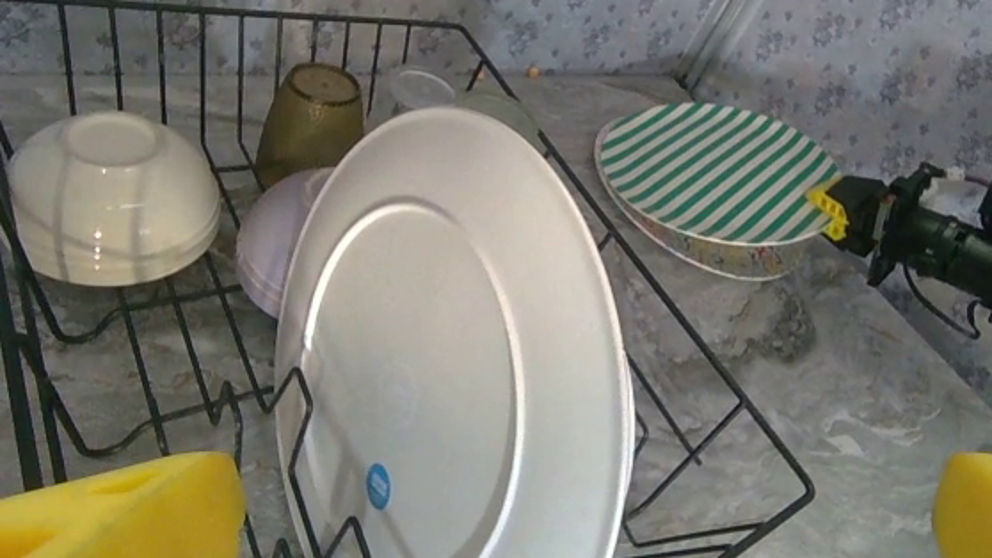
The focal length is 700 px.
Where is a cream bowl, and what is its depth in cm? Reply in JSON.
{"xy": [116, 205], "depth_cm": 37.6}
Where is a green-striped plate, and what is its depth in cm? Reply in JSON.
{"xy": [717, 173], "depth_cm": 76.2}
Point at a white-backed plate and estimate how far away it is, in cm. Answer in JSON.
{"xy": [452, 329], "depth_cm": 28.2}
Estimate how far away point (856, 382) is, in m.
0.652
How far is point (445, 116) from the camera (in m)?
0.298
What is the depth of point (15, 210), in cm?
36.9
